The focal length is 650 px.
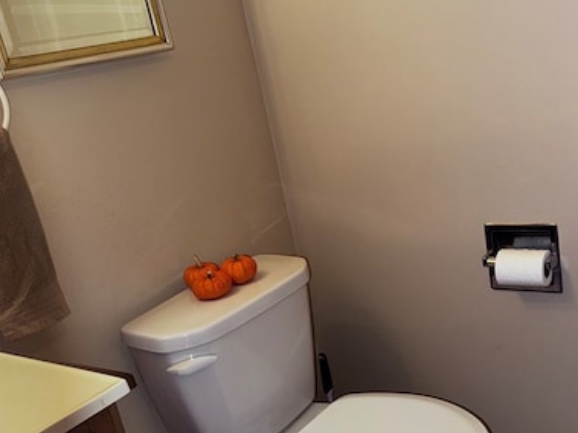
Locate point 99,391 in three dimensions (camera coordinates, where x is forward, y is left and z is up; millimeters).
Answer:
(878, 258, -239)

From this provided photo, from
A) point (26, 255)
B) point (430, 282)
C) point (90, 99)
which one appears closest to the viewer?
point (26, 255)

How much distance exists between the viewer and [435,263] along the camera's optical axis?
63.8 inches

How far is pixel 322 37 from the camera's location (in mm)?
1623

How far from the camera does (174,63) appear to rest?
5.10 feet

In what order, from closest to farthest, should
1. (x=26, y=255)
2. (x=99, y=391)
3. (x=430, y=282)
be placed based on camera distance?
(x=99, y=391)
(x=26, y=255)
(x=430, y=282)

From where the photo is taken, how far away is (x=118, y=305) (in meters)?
1.44

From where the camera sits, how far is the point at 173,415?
143cm

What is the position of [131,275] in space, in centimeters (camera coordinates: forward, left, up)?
(147, 35, -13)

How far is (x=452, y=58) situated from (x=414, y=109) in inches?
5.8

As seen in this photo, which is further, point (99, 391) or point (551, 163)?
point (551, 163)

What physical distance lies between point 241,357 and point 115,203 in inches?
17.2

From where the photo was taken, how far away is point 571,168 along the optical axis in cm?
135

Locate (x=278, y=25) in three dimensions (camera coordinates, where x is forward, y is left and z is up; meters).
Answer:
(1.69, 0.03, 0.49)

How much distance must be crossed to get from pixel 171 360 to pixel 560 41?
1018 millimetres

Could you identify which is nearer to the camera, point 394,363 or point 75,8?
point 75,8

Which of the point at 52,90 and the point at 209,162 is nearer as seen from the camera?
the point at 52,90

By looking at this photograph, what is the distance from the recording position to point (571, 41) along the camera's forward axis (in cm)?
129

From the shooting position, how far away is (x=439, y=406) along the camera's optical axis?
138 cm

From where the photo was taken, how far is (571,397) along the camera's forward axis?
4.99 ft

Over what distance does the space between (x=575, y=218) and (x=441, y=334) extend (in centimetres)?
48

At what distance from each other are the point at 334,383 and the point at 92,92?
1114mm

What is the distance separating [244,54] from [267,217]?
436 mm
